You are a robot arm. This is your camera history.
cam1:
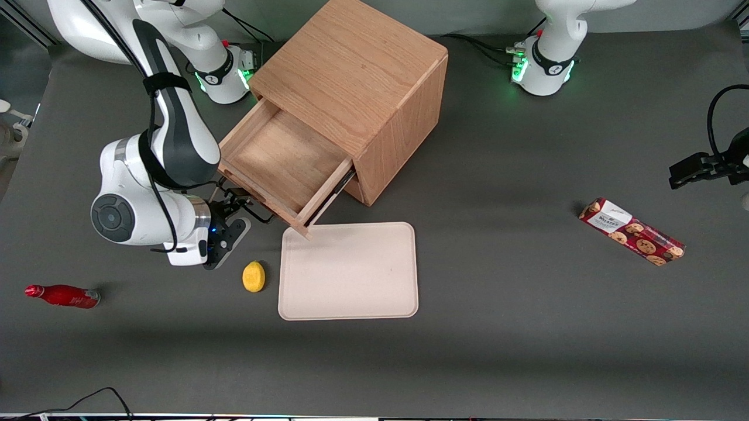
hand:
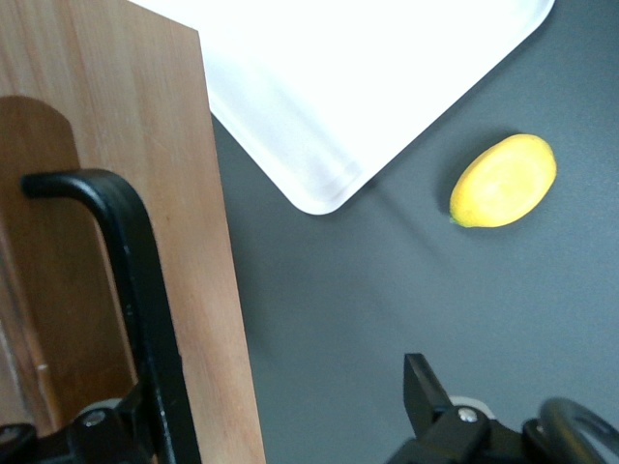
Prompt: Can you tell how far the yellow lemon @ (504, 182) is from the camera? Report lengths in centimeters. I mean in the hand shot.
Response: Its depth is about 27.4 centimeters.

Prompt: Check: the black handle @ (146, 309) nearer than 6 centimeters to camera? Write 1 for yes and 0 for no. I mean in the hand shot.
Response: 0

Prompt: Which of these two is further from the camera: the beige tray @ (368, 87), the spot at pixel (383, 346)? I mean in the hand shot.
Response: The spot at pixel (383, 346) lies farther out.

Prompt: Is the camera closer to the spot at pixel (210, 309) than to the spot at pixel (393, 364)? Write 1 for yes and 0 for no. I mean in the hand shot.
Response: 1

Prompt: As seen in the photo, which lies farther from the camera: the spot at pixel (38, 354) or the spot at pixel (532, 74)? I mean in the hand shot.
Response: It's the spot at pixel (532, 74).

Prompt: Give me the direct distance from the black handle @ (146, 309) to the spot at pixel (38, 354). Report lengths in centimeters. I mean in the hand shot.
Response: It comes to 3.8 centimeters.

